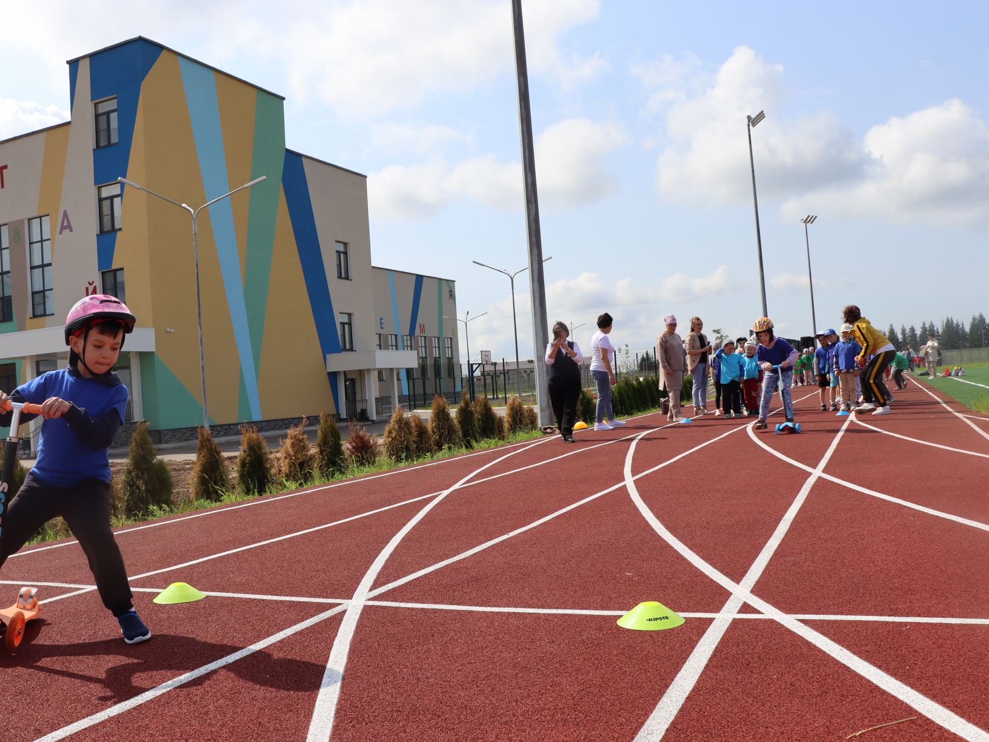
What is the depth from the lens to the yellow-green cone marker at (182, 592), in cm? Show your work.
Edge pixels: (152, 601), (205, 595)
Actual size across the view ≈ 36.6 cm
Size in the image = √((205 - 152)² + (601 - 595)²) = 53 px
Focal length ≈ 840 px
Distance from the camera = focal length · actual size / size in the image = 840 · 36.6 / 53 = 580.1 cm
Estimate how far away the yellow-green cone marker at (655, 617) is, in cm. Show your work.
Edge pixels: (617, 619), (685, 619)
Actual size across the view ≈ 37.1 cm
Size in the image = 685 - 617 = 68 px
Distance from the camera = focal length · actual size / size in the image = 840 · 37.1 / 68 = 458.3 cm
